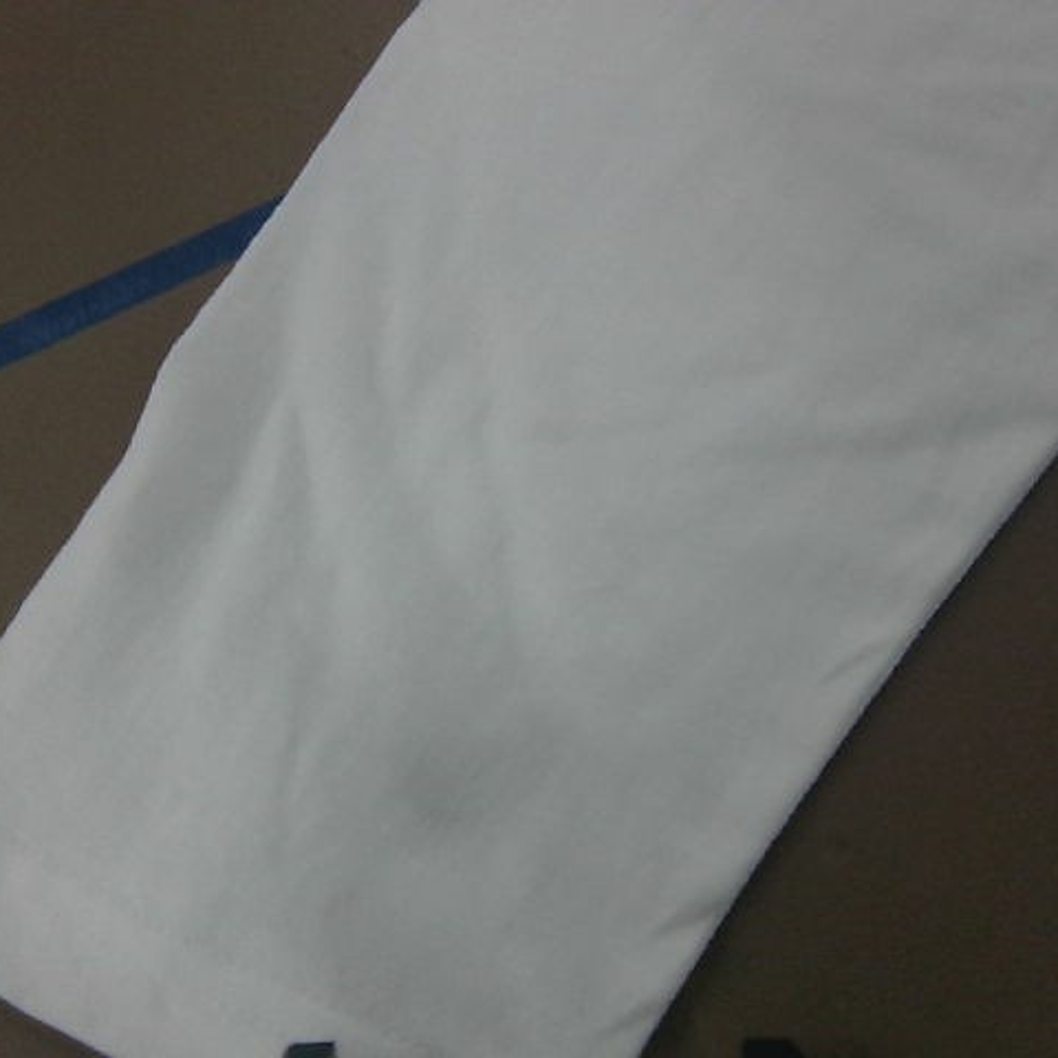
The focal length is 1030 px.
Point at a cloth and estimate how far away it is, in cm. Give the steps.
Pixel: (657, 331)
Opposite edges: (244, 264), (863, 705)
Apparent span = √((863 − 244)² + (705 − 264)²) = 760 px
True span ≈ 14.5 cm
Distance = focal length × true span / apparent span = 1030 × 14.5 / 760 = 19.7 cm
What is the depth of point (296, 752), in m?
0.175
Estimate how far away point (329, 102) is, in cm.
22.3
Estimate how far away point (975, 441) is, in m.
0.184
